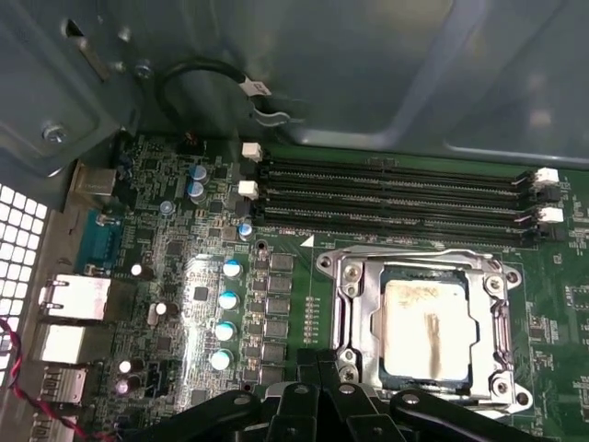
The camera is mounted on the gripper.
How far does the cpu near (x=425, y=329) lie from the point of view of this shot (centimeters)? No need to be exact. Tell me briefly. The estimated depth of the cpu near (x=425, y=329) from the camera is 17 cm.
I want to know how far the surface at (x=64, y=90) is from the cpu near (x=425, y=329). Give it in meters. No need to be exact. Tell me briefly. Going straight from the surface at (x=64, y=90) to the cpu near (x=425, y=329) covers 0.17 m.
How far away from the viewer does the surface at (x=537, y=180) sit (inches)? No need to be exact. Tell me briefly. The range from the camera to the surface at (x=537, y=180) is 7 in.
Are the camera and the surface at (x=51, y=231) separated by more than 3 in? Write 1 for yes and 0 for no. 1
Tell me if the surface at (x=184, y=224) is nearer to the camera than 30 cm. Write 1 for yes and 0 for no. 1
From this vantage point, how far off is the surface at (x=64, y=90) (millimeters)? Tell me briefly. The surface at (x=64, y=90) sits 115 mm from the camera.
